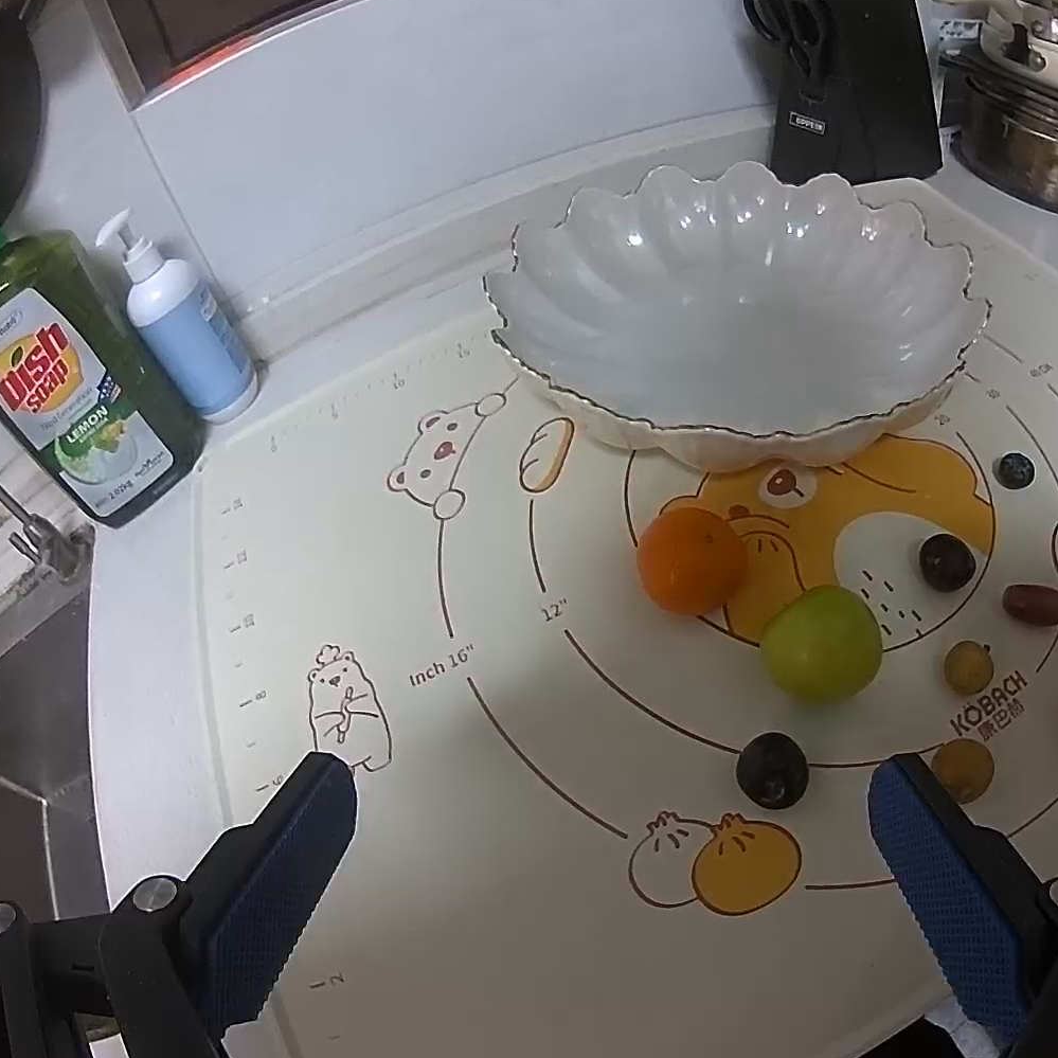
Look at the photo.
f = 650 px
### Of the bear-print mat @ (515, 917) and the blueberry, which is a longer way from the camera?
blueberry

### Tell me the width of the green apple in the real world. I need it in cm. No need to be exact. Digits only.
5

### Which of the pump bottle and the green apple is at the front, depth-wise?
green apple

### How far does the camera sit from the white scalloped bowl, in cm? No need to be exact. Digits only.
39

